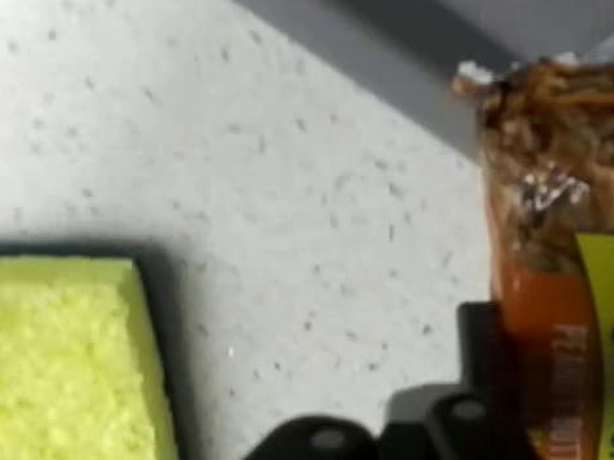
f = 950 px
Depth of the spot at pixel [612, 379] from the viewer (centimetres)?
14.4 centimetres.

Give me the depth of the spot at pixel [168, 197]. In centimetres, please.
23.0 centimetres.

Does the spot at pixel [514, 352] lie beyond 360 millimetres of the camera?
No.

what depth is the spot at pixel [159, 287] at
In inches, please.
9.5 inches.

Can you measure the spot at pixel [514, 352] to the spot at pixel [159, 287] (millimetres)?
116 millimetres.

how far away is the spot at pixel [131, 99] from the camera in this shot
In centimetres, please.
22.2 centimetres.

